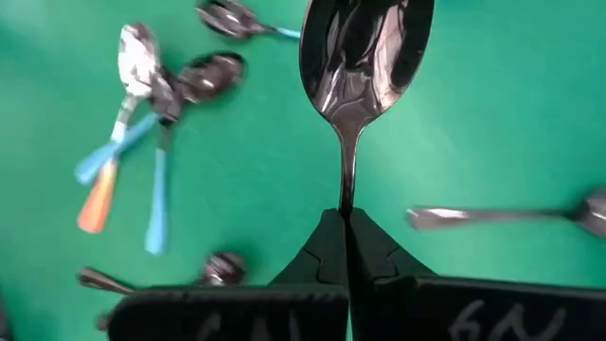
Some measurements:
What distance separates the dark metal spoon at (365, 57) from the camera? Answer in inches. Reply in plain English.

The camera is 3.8 in from the dark metal spoon at (365, 57).

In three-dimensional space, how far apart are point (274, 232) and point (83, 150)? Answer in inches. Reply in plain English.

8.4 in or so.

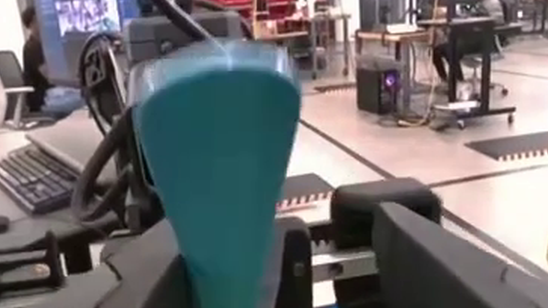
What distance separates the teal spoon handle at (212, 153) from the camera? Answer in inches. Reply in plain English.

The camera is 3.0 in from the teal spoon handle at (212, 153).

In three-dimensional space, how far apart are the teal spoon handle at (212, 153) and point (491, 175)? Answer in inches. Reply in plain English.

147.1 in or so.

